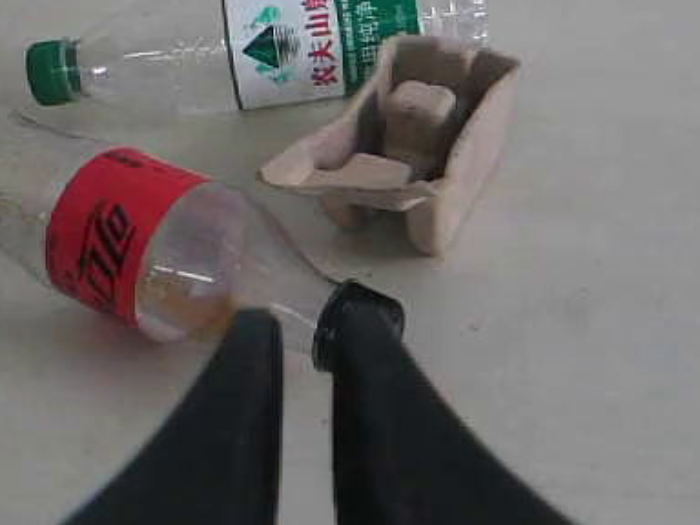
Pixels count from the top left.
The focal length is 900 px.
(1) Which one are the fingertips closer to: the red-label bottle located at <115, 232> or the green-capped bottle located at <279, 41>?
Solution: The red-label bottle
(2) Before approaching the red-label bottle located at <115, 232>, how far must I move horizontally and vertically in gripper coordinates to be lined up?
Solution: 2.6 inches to the left, then 2.8 inches down
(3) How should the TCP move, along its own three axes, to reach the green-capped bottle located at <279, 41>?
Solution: 0.4 inches to the left, then 1.4 inches down, then 12.1 inches forward
